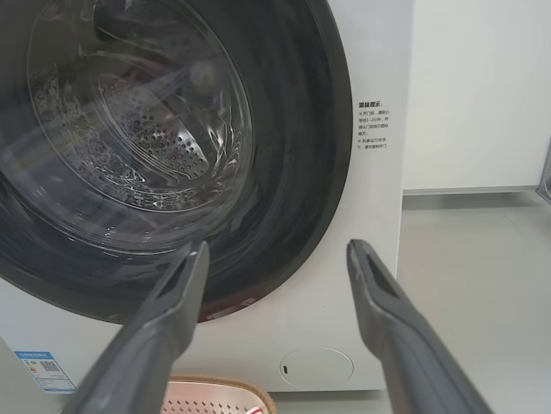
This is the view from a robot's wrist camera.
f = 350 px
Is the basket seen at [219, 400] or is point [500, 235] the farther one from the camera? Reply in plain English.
Of the basket seen at [219, 400] and point [500, 235], the more distant from the viewpoint is point [500, 235].
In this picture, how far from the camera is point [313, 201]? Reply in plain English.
Along the camera's viewing axis, point [313, 201] is 37.7cm out.
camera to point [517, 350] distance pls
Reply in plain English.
Measured from the camera, point [517, 350] is 60.3cm away.
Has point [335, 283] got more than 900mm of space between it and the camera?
No
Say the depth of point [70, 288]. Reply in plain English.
Along the camera's viewing axis, point [70, 288] is 43.0cm out.
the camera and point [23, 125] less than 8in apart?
No
